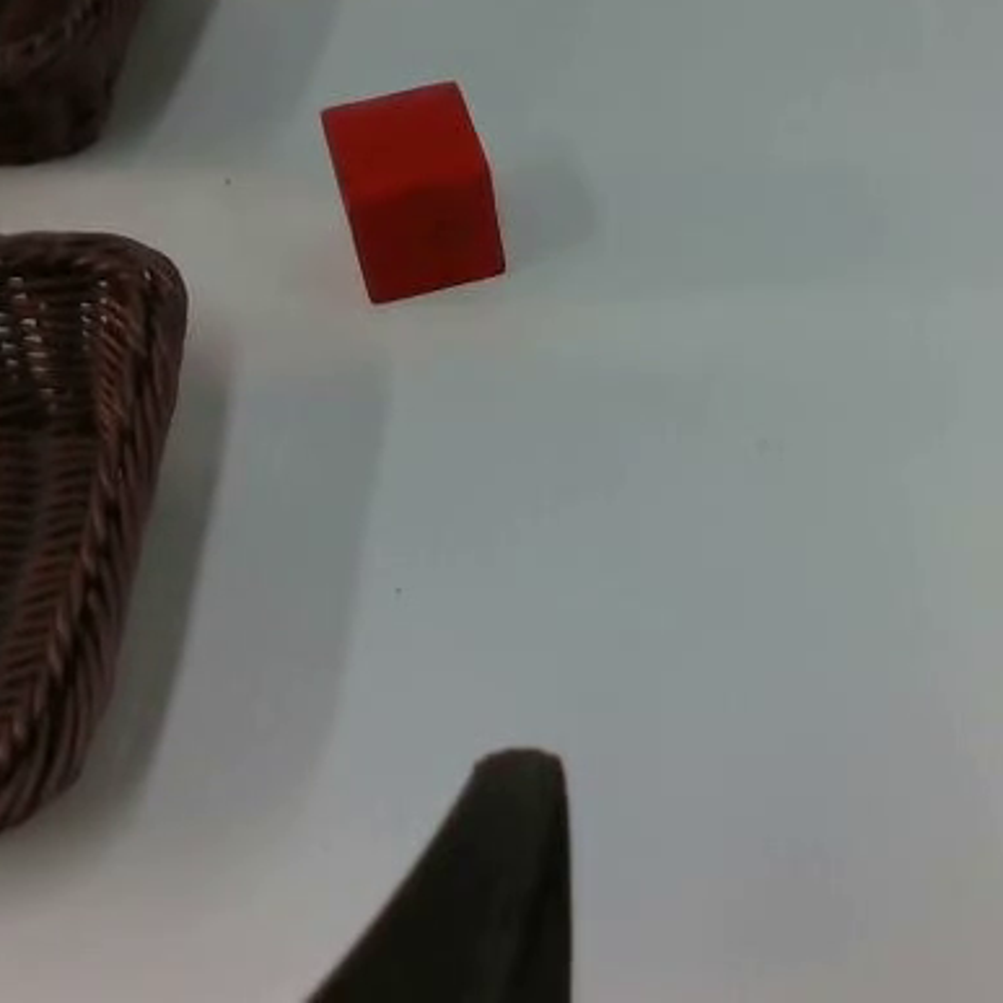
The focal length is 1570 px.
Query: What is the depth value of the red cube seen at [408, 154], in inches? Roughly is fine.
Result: 20 in
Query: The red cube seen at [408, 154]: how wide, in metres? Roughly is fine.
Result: 0.05 m
